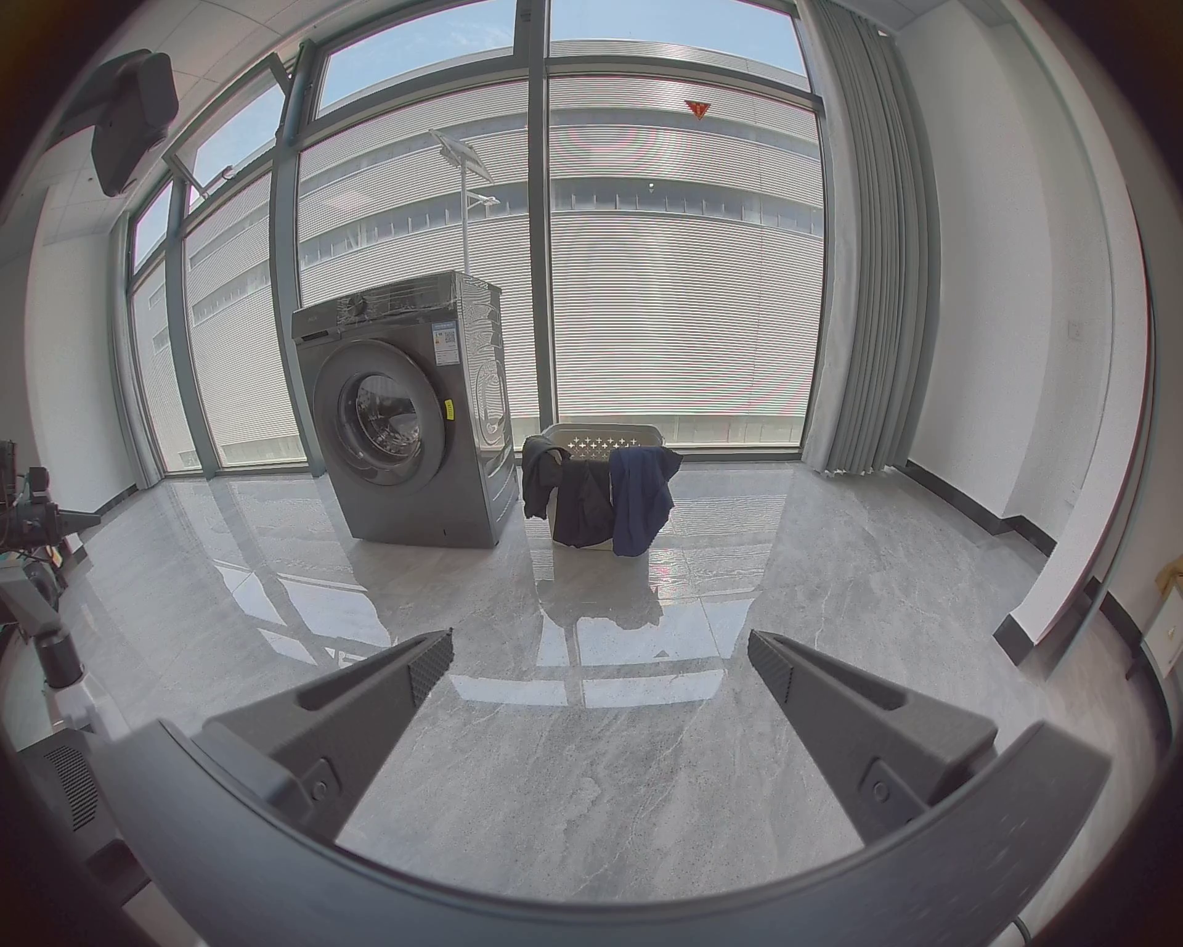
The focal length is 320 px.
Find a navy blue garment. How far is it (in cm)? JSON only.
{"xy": [642, 501], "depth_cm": 85.3}
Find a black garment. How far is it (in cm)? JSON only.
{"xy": [585, 518], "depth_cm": 92.0}
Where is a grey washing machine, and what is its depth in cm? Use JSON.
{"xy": [400, 363], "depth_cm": 73.4}
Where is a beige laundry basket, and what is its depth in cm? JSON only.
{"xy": [589, 442], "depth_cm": 113.1}
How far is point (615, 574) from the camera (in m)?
0.928
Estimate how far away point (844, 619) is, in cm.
68.5
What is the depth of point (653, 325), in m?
1.466
